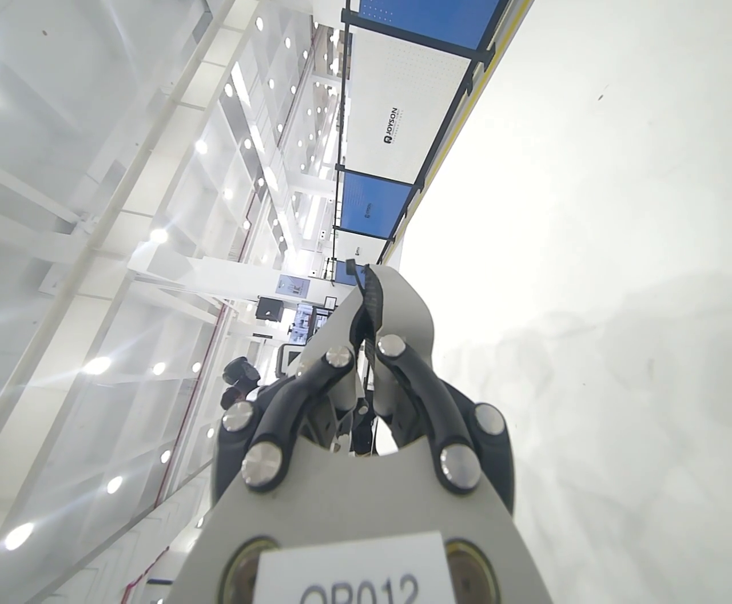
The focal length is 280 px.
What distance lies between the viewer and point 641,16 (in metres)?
0.157

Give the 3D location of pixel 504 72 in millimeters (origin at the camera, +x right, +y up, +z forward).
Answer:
(169, 273, 326)

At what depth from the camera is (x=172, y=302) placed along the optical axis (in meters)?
5.419

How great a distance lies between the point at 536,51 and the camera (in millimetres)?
262

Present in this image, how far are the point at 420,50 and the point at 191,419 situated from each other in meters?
8.209

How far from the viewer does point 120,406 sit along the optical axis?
474.9 centimetres

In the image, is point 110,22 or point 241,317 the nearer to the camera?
point 110,22

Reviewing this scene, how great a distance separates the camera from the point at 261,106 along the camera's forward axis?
5913 millimetres

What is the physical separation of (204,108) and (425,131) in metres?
4.351

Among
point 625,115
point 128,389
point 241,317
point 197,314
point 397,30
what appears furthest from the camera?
point 241,317

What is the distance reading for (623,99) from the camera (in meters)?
0.161

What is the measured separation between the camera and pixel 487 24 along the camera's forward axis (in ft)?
5.806

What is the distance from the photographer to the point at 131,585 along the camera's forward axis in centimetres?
440.0

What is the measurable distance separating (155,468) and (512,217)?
27.848 feet

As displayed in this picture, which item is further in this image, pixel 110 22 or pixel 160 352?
pixel 160 352

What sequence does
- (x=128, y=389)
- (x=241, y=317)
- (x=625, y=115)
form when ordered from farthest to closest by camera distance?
(x=241, y=317)
(x=128, y=389)
(x=625, y=115)

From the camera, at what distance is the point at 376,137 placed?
103.15 inches

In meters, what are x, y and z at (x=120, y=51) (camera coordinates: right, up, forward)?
(-3.756, 3.567, 3.801)

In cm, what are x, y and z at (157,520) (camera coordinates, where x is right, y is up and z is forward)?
(-444.3, -481.5, 528.6)

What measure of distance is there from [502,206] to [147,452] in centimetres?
805.4

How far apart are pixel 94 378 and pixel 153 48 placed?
18.192 ft

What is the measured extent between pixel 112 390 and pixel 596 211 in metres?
6.730
